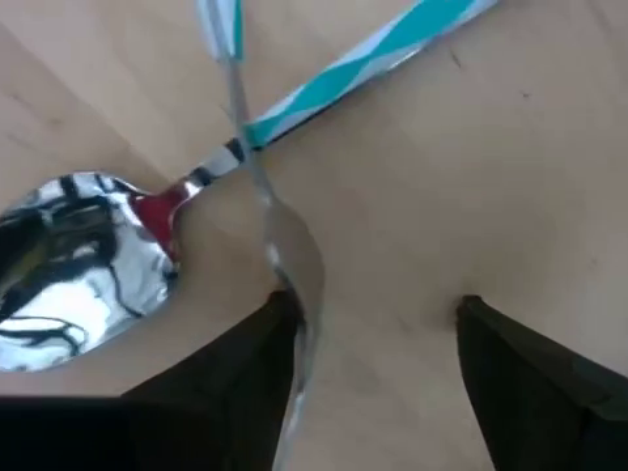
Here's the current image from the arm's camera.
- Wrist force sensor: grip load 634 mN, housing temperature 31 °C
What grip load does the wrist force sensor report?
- The grip load is 634 mN.
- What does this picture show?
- A shiny metal spoon and another thin metal utensil, both with teal-and-white handles, lie crossed over a light wooden-looking surface, with dark gripper fingers at the bottom.
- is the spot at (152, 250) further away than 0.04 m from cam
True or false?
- True.
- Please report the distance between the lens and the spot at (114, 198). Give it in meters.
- 0.091 m.
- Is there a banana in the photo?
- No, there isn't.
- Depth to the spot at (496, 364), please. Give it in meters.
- 0.081 m.
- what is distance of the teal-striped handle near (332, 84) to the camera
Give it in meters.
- 0.083 m.
